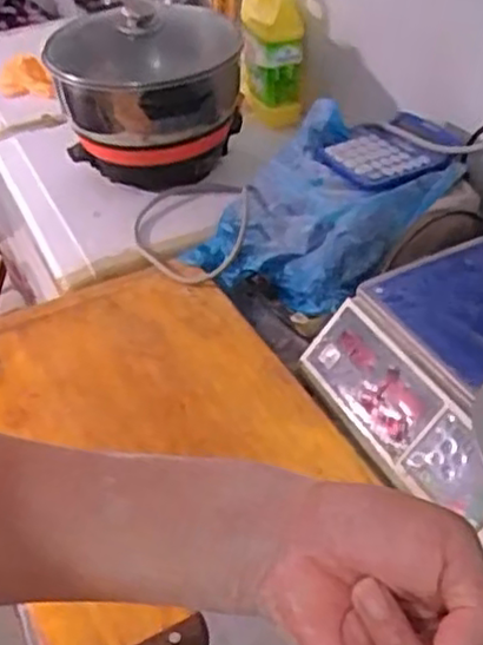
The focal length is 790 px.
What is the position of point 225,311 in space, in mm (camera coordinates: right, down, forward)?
(-20, -12, 1012)

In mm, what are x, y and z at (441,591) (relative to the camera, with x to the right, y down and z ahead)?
(82, 110, 313)

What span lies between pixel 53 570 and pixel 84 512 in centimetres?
2.9

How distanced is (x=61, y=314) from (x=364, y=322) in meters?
0.399

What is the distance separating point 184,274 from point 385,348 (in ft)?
1.053

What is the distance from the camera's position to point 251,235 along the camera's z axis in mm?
1066

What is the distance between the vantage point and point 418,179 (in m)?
1.002

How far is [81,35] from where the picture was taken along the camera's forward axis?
1267 mm

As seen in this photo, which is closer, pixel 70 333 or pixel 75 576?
pixel 75 576

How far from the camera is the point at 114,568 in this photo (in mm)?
343

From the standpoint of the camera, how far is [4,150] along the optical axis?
4.724 feet

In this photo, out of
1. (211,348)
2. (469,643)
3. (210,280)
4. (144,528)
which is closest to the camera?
(469,643)

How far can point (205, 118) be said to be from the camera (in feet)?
3.877

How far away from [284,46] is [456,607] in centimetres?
117.1

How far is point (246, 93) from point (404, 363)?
759 mm

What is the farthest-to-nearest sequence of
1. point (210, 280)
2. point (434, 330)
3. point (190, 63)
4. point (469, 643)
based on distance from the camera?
point (190, 63), point (210, 280), point (434, 330), point (469, 643)

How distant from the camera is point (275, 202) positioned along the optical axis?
1049 mm

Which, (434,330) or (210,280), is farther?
(210,280)

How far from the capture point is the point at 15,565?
34.5 cm

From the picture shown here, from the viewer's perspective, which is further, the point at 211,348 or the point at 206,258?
the point at 206,258

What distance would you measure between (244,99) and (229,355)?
26.46 inches

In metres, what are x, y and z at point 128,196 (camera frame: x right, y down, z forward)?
(-0.181, -0.201, 1.311)

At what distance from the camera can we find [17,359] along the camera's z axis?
98.1 cm
